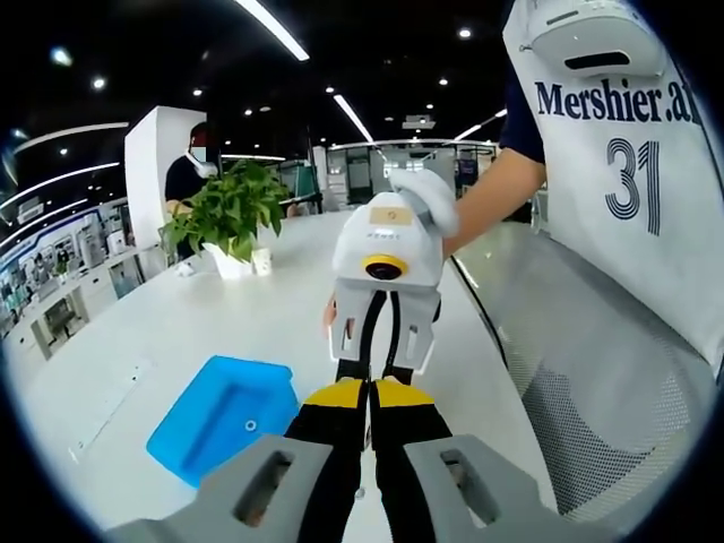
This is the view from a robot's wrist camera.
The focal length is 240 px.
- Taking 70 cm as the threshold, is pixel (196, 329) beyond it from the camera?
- No
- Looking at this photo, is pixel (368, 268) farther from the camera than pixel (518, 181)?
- No
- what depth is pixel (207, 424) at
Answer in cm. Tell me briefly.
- Maybe 20 cm.
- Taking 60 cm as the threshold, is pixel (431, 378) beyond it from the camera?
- No
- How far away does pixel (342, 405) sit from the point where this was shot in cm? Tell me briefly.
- Around 8 cm.
